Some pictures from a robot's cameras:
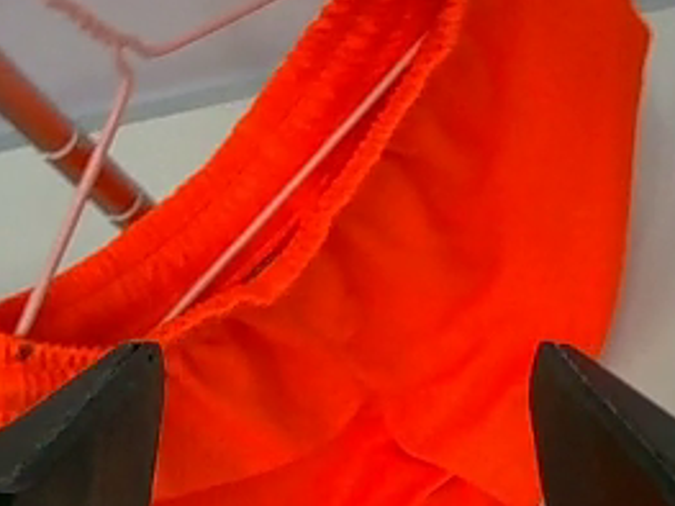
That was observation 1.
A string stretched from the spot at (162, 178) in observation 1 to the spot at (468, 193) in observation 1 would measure 15.3 inches.
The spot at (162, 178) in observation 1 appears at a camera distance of 32.6 inches.
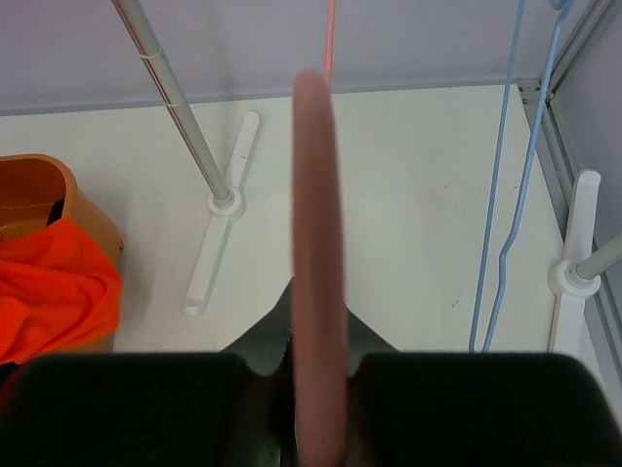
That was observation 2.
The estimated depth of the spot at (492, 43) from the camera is 25.6 inches.
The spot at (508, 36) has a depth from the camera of 25.1 inches.
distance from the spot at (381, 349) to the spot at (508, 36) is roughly 28.9 inches
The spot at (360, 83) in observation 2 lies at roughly 28.7 inches from the camera.
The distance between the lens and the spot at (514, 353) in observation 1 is 23.5 inches.
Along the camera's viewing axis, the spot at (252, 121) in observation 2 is 27.1 inches out.
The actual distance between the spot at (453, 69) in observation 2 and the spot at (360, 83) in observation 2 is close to 6.7 inches.
